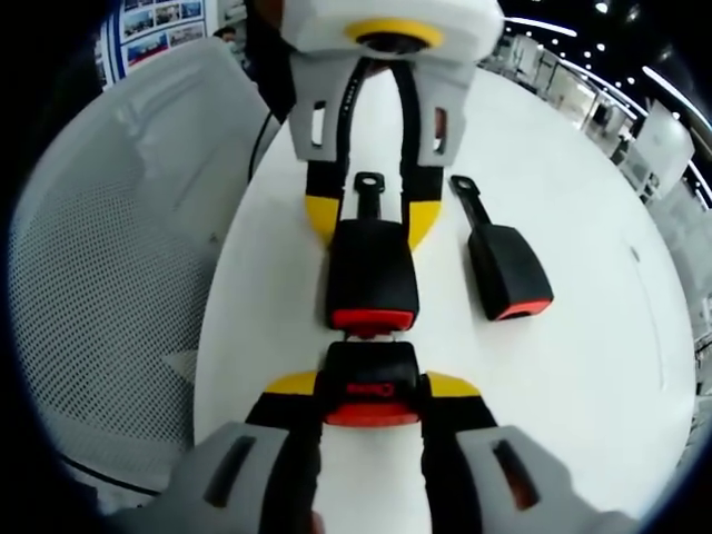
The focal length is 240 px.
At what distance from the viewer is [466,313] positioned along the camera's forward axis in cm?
15.2

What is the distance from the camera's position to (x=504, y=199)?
220mm

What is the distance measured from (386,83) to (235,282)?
1.875ft

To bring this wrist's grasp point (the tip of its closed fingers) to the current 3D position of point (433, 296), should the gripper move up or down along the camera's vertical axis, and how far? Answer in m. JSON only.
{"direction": "up", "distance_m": 0.045}

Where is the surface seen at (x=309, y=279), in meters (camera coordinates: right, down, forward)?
(-0.038, 0.005, 0.162)

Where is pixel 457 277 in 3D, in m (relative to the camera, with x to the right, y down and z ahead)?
(0.071, 0.004, 0.166)

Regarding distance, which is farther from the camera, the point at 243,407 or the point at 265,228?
the point at 265,228

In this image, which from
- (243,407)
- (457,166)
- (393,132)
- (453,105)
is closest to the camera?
(453,105)

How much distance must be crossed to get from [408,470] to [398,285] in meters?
0.11

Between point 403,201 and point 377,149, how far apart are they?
0.492ft

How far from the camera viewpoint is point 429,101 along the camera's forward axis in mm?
94

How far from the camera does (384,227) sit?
0.502 ft

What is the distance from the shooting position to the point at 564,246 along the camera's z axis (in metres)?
0.19

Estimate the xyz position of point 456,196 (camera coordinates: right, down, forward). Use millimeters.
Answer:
(93, -76, 214)

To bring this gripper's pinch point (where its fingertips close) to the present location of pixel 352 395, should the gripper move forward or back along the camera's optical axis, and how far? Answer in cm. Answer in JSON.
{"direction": "back", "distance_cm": 2.3}

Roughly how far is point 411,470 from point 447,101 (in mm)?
205

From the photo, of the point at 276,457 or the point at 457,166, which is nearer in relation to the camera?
the point at 276,457

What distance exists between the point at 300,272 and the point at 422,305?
8.8cm

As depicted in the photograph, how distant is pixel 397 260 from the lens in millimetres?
137

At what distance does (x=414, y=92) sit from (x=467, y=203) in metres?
0.13

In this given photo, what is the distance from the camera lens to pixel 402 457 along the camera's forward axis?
0.10m

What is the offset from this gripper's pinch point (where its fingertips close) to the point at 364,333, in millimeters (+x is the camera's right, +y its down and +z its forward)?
(-3, -27, 6)

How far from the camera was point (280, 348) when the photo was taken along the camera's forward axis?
0.14 meters

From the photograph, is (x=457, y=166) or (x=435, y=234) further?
(x=457, y=166)

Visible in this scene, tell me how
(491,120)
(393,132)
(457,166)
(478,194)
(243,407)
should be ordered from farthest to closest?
(491,120) → (393,132) → (457,166) → (478,194) → (243,407)

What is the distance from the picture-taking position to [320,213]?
0.466 ft

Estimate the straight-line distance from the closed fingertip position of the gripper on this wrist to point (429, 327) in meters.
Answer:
0.05
